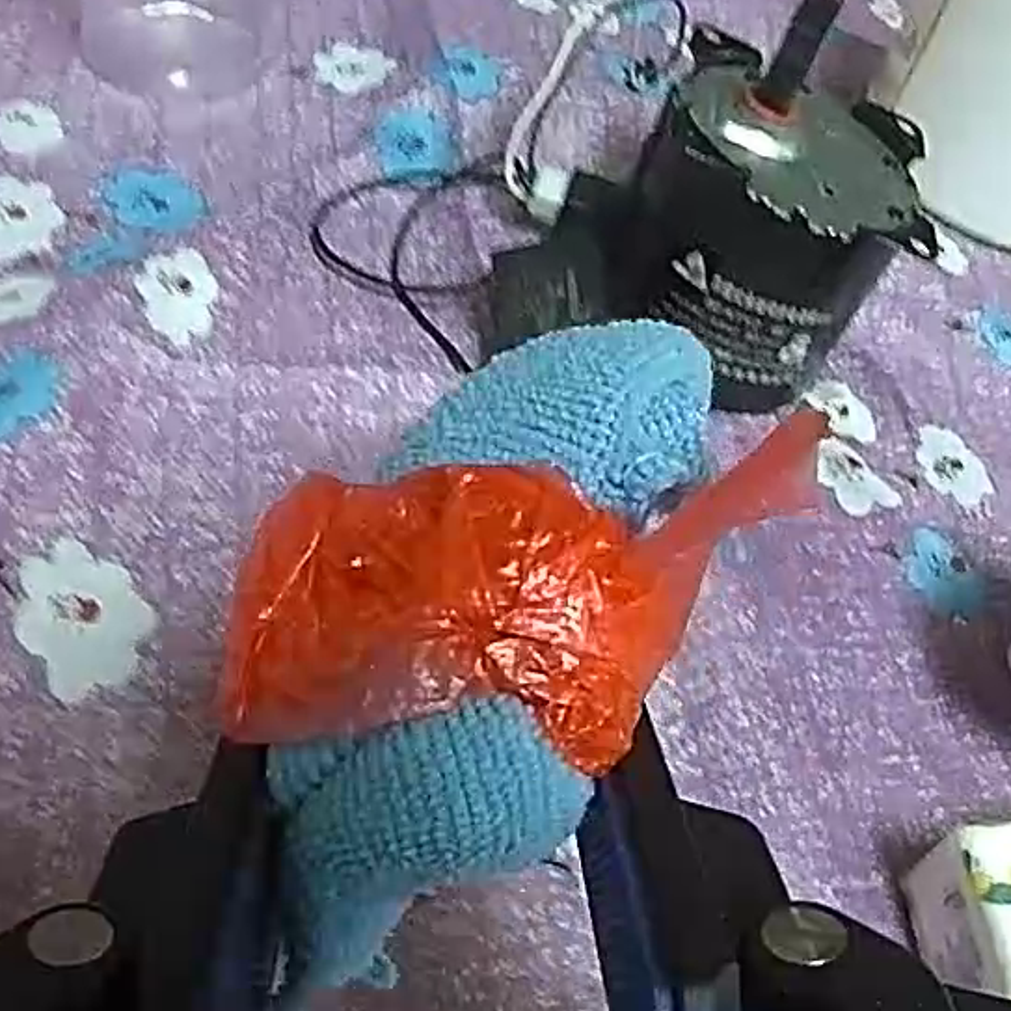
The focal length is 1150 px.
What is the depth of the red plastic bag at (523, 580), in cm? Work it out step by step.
Physical size ≈ 2.5 cm
Edges: (507, 465), (544, 731)
Apparent size = √((544 - 507)² + (731 - 465)²) = 269 px
Distance from the camera = focal length · physical size / apparent size = 1150 · 2.5 / 269 = 10.7 cm
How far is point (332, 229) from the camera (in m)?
0.248
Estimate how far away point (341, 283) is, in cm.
23.6
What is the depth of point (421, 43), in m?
0.318
